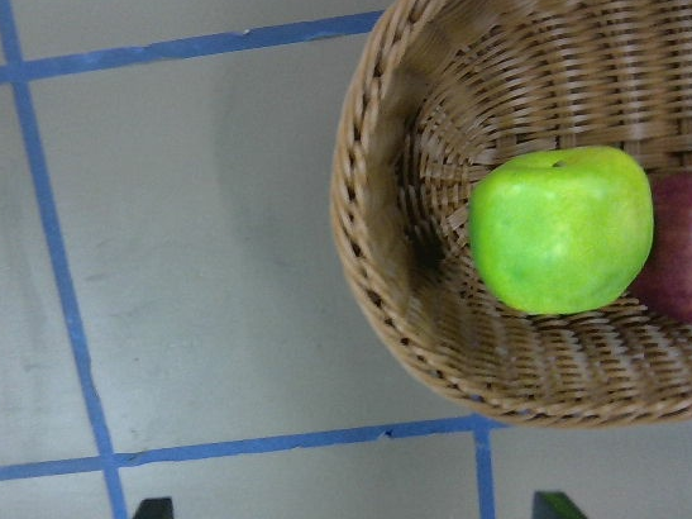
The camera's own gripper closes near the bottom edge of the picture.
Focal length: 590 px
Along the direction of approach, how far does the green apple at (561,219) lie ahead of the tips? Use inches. About 3.8 in.
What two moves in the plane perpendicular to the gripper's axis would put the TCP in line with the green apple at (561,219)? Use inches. 3.7 in right / 3.1 in up.
